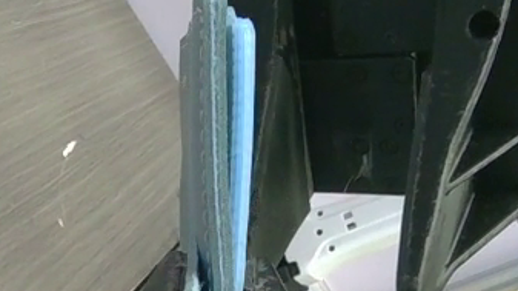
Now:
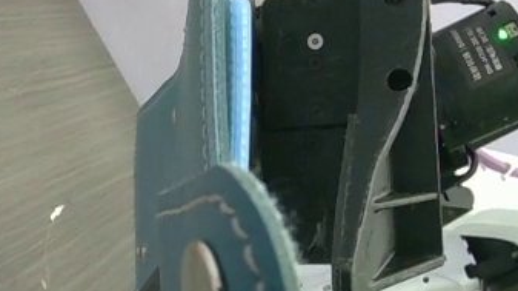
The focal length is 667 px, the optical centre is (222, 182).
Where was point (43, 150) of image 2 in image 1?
[52, 84]
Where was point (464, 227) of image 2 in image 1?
hidden
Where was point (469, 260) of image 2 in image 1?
hidden
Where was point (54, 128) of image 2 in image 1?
[61, 61]
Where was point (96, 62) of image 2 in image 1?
out of view
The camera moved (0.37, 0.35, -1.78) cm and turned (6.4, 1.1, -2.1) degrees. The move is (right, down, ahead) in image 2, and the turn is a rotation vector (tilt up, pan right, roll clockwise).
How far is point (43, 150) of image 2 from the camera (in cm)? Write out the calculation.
Match in image 1: (52, 84)
Lens distortion: small
Without the rotation = (52, 84) rotated by (-6.4, -1.1, 2.1) degrees = (42, 153)
Parallax in y = 153 - 150 = 3 px, too small to triangulate
Estimated depth ~ 71.9 cm
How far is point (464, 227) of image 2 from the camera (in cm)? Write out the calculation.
Match in image 1: hidden, so can't triangulate
Estimated depth ~ 43.0 cm
